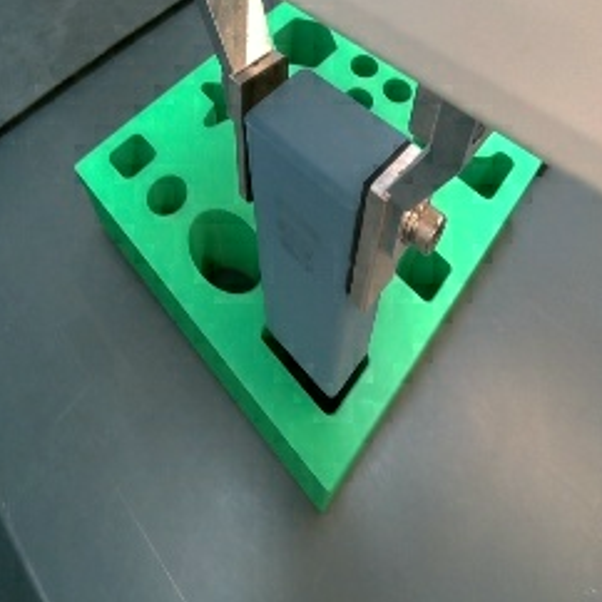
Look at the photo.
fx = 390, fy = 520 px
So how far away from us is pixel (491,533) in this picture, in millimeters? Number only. 225
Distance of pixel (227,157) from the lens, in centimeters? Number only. 26.7
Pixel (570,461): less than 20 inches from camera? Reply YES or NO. YES
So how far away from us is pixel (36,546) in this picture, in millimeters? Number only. 214
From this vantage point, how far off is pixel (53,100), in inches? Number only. 14.3
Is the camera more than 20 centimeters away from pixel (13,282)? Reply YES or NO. YES
